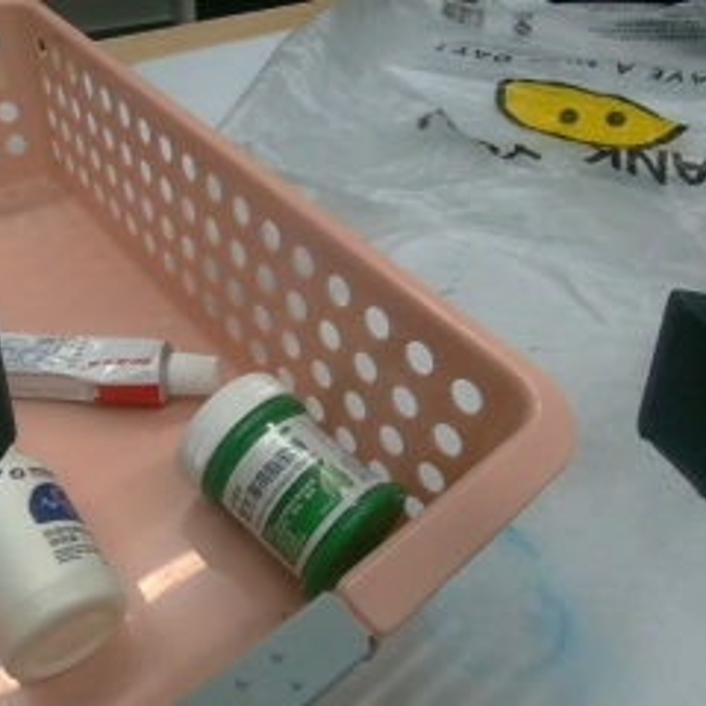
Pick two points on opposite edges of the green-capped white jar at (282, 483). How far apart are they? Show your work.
Physical size: about 3.3 cm
Opposite edges: (243, 525), (329, 436)
Size in the image = sqrt((329 - 243)^2 + (525 - 436)^2) = 124 px
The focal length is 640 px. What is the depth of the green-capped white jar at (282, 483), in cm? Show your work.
Distance from the camera = focal length * physical size / size in the image = 640 * 3.3 / 124 = 17.0 cm
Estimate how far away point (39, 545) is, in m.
0.153
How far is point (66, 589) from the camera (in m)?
0.148
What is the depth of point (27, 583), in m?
0.145
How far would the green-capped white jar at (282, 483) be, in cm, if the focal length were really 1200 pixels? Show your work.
Distance from the camera = focal length * physical size / size in the image = 1200 * 3.3 / 124 = 31.9 cm
